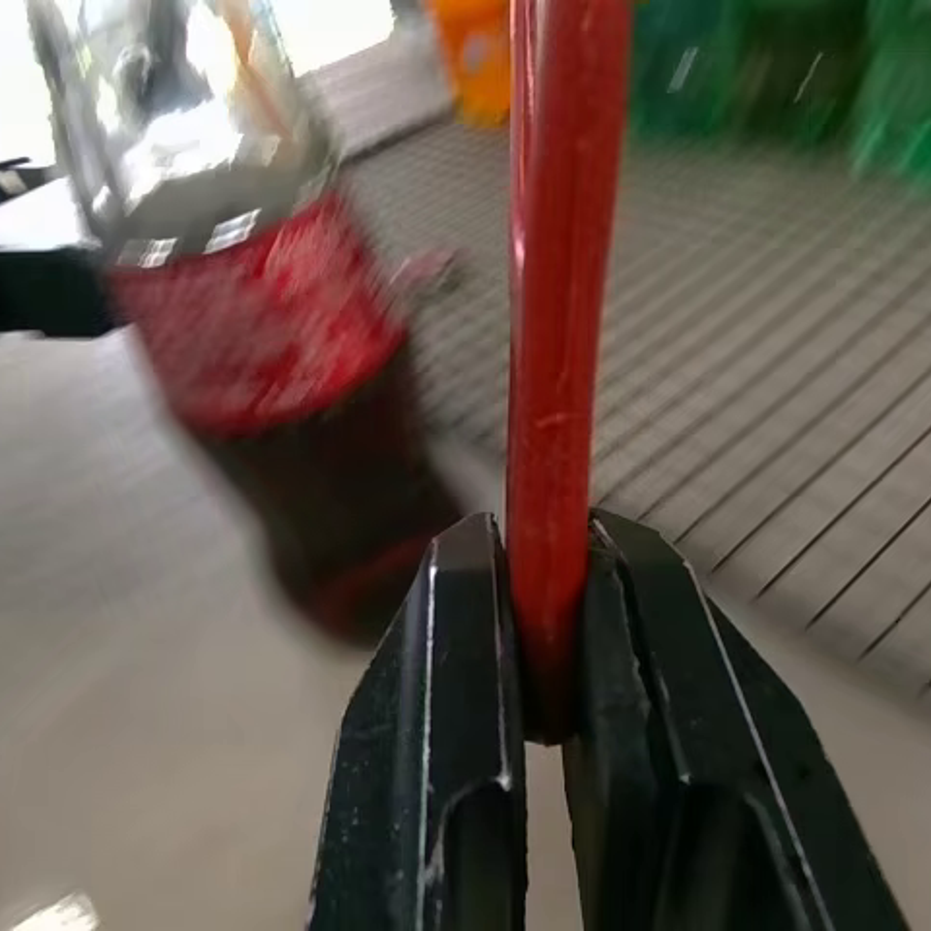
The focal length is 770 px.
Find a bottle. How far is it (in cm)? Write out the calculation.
Location: (251, 289)
Opposite edges: (141, 344), (370, 250)
Size in the image = √((370 − 141)² + (344 − 250)²) = 248 px
Physical size ≈ 4.8 cm
Depth = focal length × physical size ÷ size in the image = 770 × 4.8 ÷ 248 = 14.9 cm
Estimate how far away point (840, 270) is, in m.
0.293
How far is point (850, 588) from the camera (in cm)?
18.8
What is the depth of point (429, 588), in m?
0.074
